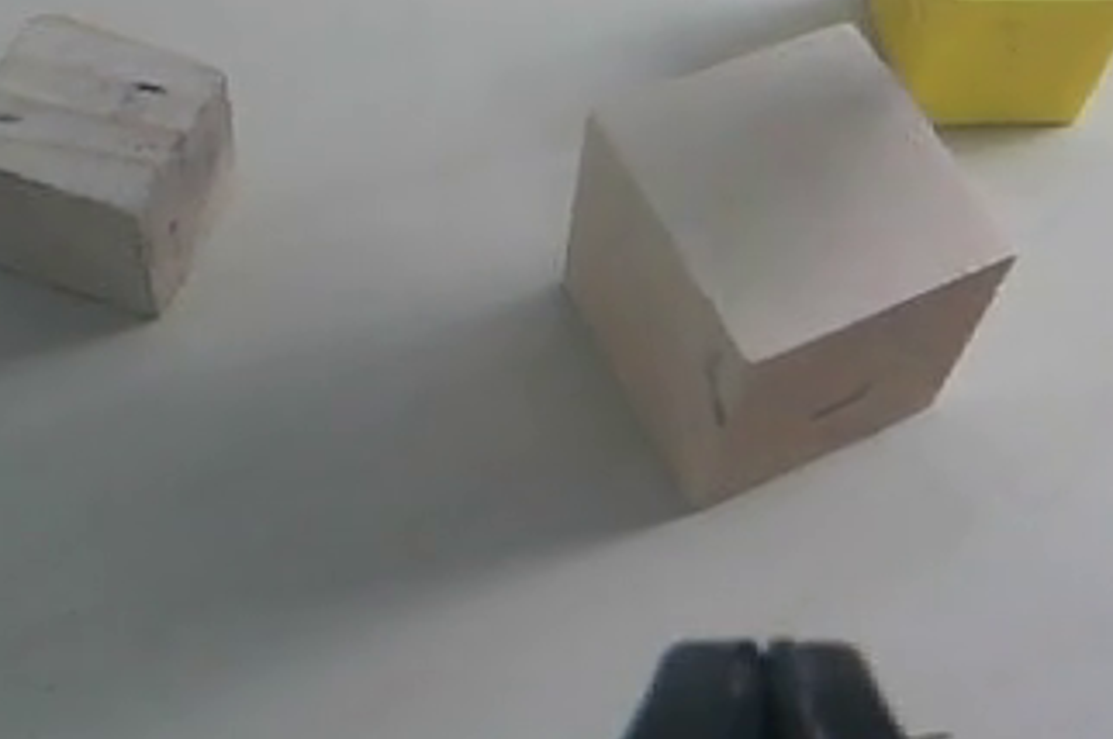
Is the large pale wooden cube located at 786,257 narrow enough to fit between fingers with a 4.4 centimeters opening? Answer in JSON.
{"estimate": false}

Would the large pale wooden cube located at 786,257 need to be nudged right or left to be horizontally centred in the image? Answer in JSON.
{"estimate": "left"}

With respect to the large pale wooden cube located at 786,257, is the yellow cube located at 993,39 on the right or the left as seen in the photo? Answer in JSON.
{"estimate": "right"}

To get to the large pale wooden cube located at 786,257, does the yellow cube located at 993,39 need to travel up or down in the frame? Answer in JSON.
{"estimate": "down"}

